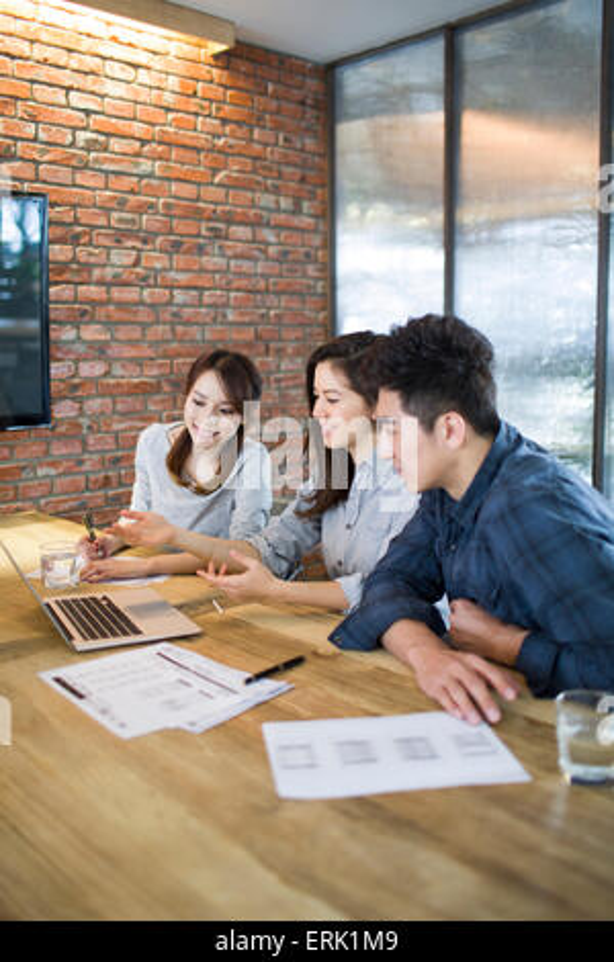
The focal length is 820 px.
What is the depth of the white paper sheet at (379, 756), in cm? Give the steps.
Endpoints: (268, 763), (507, 747)
True size ~ 31.8 cm
Apparent size = sqrt((507 - 268)**2 + (763 - 747)**2) = 240 px
Depth = focal length * true size / apparent size = 820 * 31.8 / 240 = 108.7 cm
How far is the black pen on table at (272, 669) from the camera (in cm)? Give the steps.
Endpoints: (244, 683), (305, 658)
True size ~ 11.2 cm
Apparent size = sqrt((305 - 244)**2 + (683 - 658)**2) = 66 px
Depth = focal length * true size / apparent size = 820 * 11.2 / 66 = 139.2 cm
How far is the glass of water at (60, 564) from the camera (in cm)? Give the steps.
Endpoints: (59, 545), (59, 589)
True size ~ 10.9 cm
Apparent size = 589 - 545 = 44 px
Depth = focal length * true size / apparent size = 820 * 10.9 / 44 = 203.1 cm
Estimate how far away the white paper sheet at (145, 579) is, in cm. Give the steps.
Endpoints: (27, 575), (169, 576)
True size ~ 37.1 cm
Apparent size = sqrt((169 - 27)**2 + (576 - 575)**2) = 142 px
Depth = focal length * true size / apparent size = 820 * 37.1 / 142 = 214.2 cm
